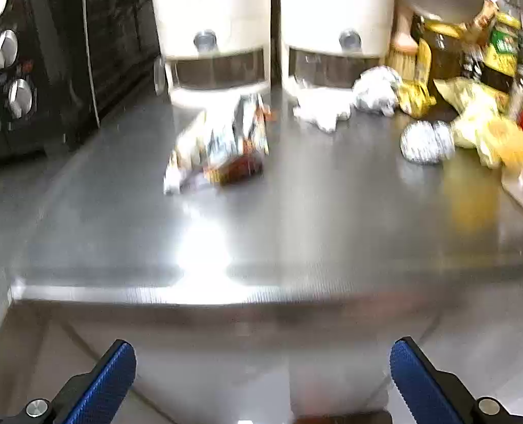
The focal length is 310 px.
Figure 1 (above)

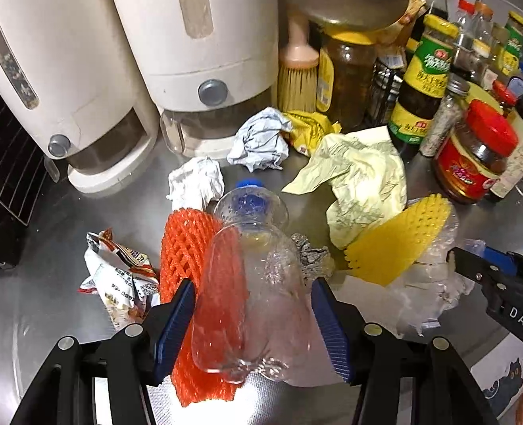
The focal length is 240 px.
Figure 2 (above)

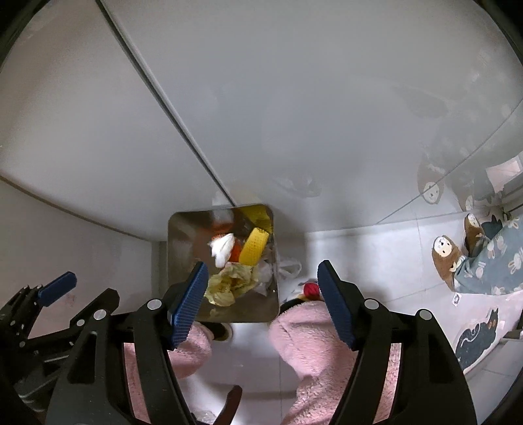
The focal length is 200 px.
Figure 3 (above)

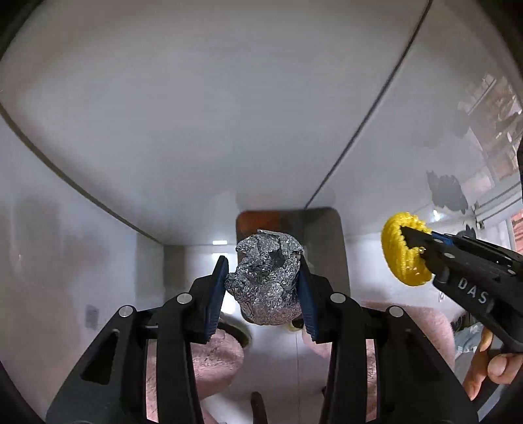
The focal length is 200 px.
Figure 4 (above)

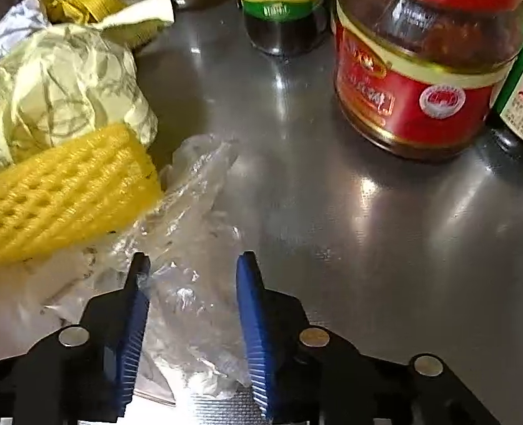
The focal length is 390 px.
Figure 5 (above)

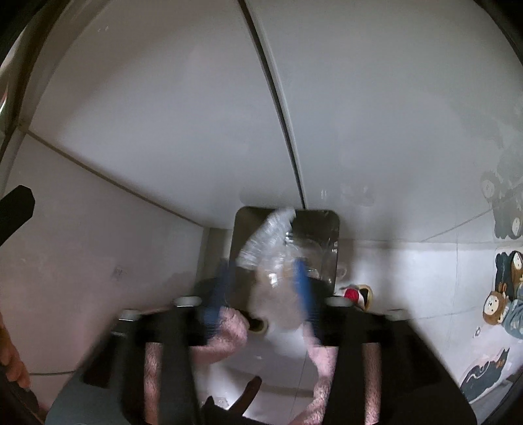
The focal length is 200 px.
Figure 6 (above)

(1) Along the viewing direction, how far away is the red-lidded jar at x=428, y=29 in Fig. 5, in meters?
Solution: 0.101 m.
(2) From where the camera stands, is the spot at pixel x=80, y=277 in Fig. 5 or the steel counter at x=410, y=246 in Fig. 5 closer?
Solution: The spot at pixel x=80, y=277 in Fig. 5.
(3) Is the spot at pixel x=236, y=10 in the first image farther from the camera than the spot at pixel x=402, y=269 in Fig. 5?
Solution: Yes.
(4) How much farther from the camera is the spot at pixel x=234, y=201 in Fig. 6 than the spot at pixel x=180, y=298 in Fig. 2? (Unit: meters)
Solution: 0.267 m.
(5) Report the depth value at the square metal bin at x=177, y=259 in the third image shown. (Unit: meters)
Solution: 0.311 m.
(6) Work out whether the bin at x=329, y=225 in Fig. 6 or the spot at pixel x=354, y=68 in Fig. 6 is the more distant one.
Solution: The bin at x=329, y=225 in Fig. 6.
